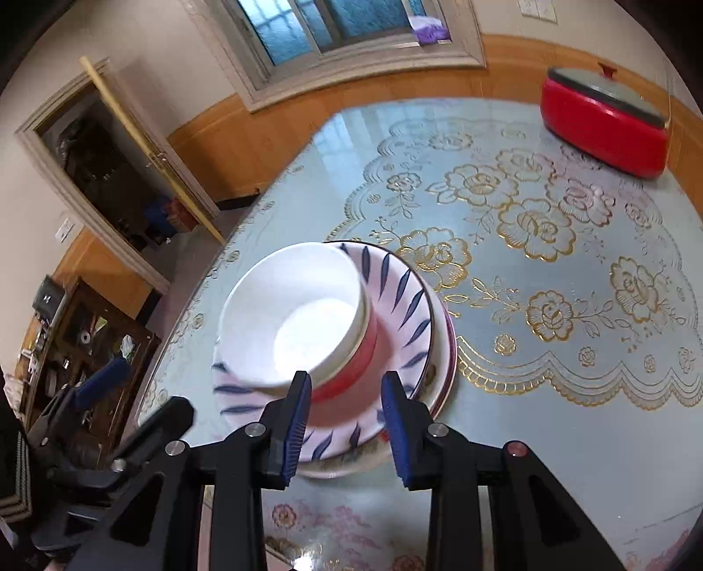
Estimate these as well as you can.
camera-to-point (x=173, y=125) distance - 1437 millimetres
camera range to point (x=543, y=451) - 135 millimetres
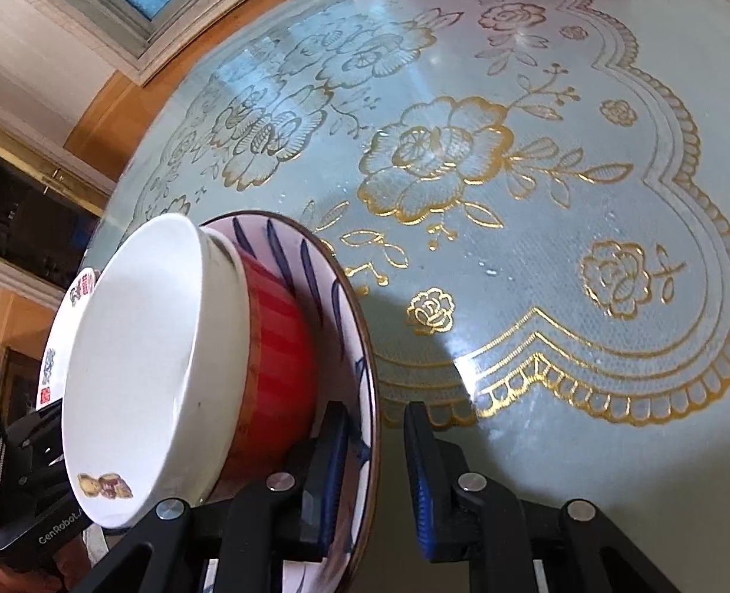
camera-to-point (x=401, y=259) distance - 152 millimetres
camera range to point (x=625, y=363) - 93 millimetres
